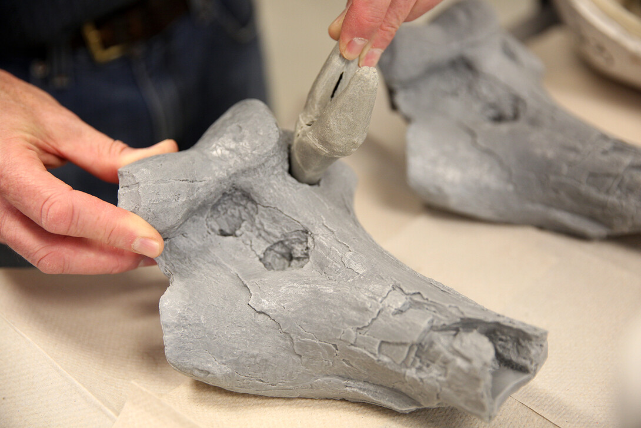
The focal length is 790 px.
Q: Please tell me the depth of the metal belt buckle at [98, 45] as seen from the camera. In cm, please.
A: That's 63 cm.
